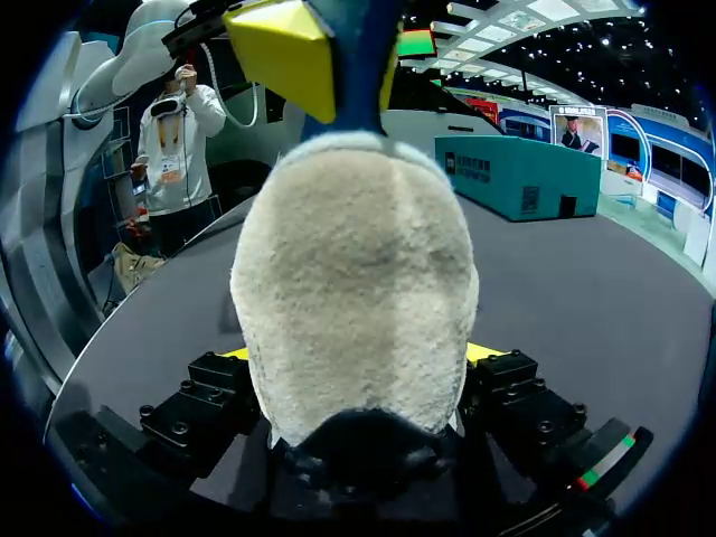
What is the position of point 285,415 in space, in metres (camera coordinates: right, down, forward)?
(-0.021, 0.044, 0.053)

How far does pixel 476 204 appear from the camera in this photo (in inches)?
17.13

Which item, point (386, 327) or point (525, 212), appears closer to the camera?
point (386, 327)

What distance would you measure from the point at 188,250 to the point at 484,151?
0.601 metres

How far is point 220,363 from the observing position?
68 mm

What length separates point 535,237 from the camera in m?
0.275

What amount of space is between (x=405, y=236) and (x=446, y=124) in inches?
111.20

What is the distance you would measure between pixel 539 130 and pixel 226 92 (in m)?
5.343

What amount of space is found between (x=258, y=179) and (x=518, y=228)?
2539 mm

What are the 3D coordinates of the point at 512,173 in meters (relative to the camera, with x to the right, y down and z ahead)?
(0.240, -0.134, 0.309)

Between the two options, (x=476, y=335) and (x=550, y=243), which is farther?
(x=550, y=243)

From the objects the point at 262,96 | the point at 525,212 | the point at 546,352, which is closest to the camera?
the point at 546,352

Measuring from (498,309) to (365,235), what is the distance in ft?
0.540

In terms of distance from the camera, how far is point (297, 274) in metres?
0.050

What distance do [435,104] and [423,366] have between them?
287.3cm

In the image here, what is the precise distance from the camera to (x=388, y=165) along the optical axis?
47 mm

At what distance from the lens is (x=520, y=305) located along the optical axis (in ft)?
0.532

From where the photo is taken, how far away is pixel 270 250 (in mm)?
50

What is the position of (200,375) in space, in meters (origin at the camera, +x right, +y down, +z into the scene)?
(-0.056, 0.041, 0.061)

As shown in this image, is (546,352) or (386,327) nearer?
(386,327)

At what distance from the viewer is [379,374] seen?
0.051 meters

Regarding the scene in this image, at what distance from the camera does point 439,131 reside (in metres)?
2.286

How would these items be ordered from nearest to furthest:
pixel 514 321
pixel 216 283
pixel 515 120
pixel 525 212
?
pixel 514 321 < pixel 216 283 < pixel 525 212 < pixel 515 120
